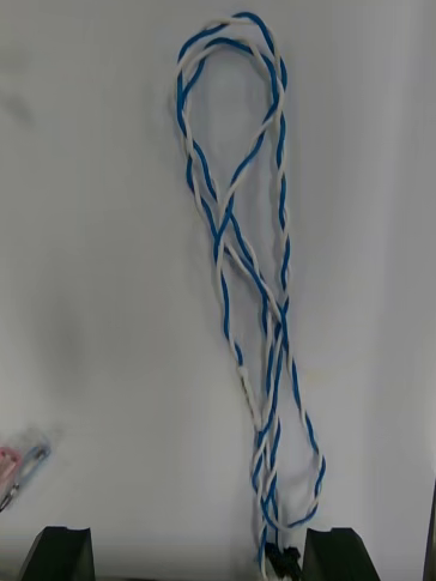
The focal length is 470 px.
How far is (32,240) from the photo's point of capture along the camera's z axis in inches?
4.70

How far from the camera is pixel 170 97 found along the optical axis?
0.111 meters

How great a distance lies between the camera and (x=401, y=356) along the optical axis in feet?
0.423

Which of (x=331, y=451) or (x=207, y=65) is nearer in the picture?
(x=207, y=65)

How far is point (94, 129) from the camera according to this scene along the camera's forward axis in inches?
4.43

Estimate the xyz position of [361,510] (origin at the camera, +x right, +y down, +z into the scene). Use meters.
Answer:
(0.044, 0.067, 0.142)

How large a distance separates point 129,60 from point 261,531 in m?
0.136

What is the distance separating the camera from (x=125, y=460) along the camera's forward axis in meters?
0.138

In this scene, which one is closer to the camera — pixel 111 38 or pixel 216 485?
pixel 111 38

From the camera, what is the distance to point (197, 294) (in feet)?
0.406

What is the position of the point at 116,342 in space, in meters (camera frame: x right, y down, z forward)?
(-0.028, 0.014, 0.127)

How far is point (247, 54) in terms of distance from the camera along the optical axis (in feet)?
0.357

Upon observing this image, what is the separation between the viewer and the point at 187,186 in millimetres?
116

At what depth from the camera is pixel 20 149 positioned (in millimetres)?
113

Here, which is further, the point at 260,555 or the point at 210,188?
the point at 260,555

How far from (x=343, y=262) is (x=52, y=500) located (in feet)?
0.366

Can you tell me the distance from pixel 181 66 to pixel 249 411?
9.0 cm

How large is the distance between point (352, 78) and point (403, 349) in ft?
0.227

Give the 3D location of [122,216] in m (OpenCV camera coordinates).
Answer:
(-0.024, -0.018, 0.118)

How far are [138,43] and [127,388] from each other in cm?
8.7

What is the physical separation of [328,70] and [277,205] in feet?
0.105
